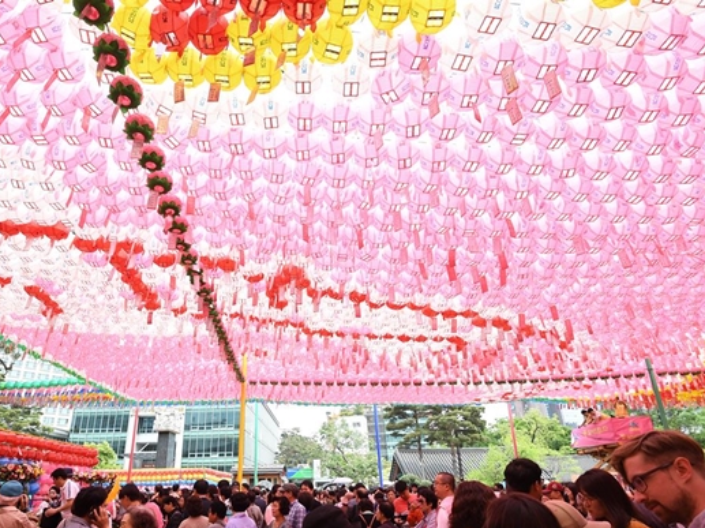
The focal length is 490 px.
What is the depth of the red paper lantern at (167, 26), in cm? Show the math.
Edges: (169, 9), (169, 51)
Actual span: about 22.5 cm
Apparent span = 51 - 9 = 42 px
Distance from the camera = focal length * actual span / apparent span = 490 * 22.5 / 42 = 262.5 cm
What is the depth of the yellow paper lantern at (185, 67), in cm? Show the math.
Edges: (189, 47), (189, 87)
Actual span: about 26.3 cm
Apparent span = 87 - 47 = 40 px
Distance from the camera = focal length * actual span / apparent span = 490 * 26.3 / 40 = 322.2 cm
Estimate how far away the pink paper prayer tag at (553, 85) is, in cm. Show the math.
Edges: (548, 71), (557, 98)
Actual span: about 18.0 cm
Apparent span = sqrt((557 - 548)^2 + (98 - 71)^2) = 28 px
Distance from the camera = focal length * actual span / apparent span = 490 * 18.0 / 28 = 315.0 cm
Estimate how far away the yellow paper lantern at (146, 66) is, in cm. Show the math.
Edges: (129, 66), (166, 66)
Actual span: about 23.9 cm
Apparent span = 166 - 129 = 37 px
Distance from the camera = focal length * actual span / apparent span = 490 * 23.9 / 37 = 316.5 cm
